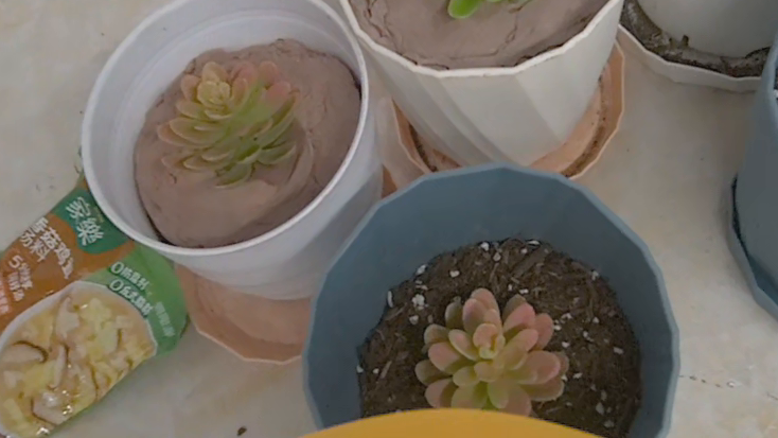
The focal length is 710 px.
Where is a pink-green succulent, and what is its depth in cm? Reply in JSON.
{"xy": [489, 353], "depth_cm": 29.1}
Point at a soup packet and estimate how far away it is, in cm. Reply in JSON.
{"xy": [51, 317], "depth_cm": 41.1}
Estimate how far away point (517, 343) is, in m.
0.293
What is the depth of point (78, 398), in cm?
40.2
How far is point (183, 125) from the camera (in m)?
0.312
